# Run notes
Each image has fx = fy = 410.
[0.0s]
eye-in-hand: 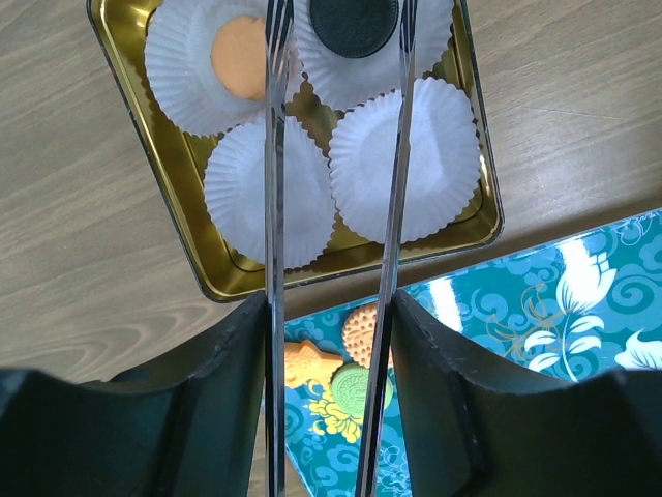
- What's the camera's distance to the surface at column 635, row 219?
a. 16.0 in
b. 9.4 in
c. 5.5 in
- b
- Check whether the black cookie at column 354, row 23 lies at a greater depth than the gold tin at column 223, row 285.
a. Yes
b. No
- b
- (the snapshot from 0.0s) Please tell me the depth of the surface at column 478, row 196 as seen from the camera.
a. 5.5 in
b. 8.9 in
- b
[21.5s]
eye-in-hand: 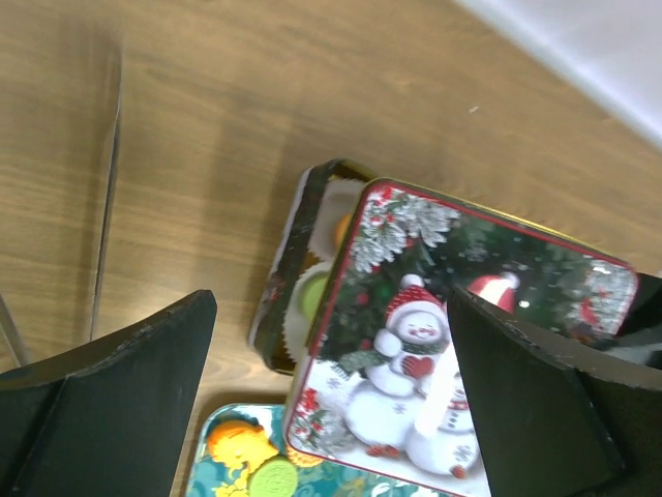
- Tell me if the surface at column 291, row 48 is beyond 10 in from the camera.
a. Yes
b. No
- a
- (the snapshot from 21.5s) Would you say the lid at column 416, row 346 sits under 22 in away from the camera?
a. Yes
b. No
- a
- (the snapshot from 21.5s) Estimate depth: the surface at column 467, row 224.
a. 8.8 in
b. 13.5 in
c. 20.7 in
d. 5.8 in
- a
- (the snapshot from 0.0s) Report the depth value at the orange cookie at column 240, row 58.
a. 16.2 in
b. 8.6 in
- b
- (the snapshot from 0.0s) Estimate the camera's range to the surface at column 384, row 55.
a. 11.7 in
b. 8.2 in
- b
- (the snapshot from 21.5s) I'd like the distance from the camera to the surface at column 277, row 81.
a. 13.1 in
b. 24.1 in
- a
